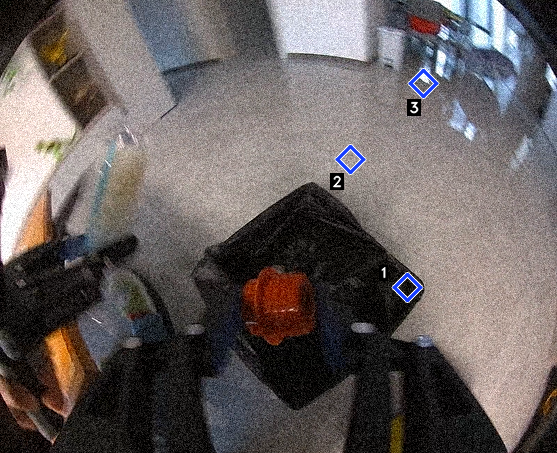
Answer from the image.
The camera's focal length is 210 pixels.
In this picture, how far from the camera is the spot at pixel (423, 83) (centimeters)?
102.3 cm.
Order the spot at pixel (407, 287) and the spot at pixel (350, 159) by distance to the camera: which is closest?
The spot at pixel (407, 287).
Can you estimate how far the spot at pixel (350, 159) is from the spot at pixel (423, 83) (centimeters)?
125.3 cm.
